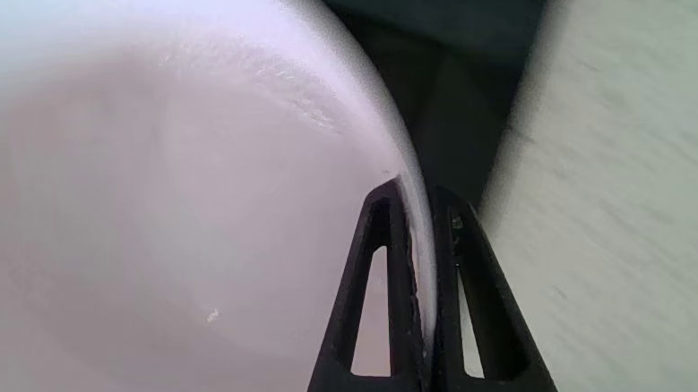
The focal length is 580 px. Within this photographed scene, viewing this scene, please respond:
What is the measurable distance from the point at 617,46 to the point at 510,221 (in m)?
0.06

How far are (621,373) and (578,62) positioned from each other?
10.0 centimetres

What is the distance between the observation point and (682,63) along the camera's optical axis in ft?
0.59

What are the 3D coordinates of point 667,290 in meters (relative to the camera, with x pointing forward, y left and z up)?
(0.185, -0.103, -0.031)

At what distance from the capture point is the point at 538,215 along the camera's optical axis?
6.99 inches

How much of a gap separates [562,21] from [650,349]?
0.11 m

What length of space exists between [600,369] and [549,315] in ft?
0.09

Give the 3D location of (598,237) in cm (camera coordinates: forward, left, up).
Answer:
(18.1, -7.8, -1.3)

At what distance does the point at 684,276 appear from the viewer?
0.610 ft

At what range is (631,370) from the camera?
18.4 cm

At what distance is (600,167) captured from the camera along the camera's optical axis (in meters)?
0.18

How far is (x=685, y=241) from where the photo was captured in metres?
0.18

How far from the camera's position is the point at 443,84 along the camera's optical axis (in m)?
0.17

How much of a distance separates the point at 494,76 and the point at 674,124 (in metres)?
0.06

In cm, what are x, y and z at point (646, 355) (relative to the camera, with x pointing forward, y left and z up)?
(18.5, -9.7, -5.2)

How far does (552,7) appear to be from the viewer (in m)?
0.17

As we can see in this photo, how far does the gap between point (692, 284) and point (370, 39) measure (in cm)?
13.0

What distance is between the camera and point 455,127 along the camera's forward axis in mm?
171
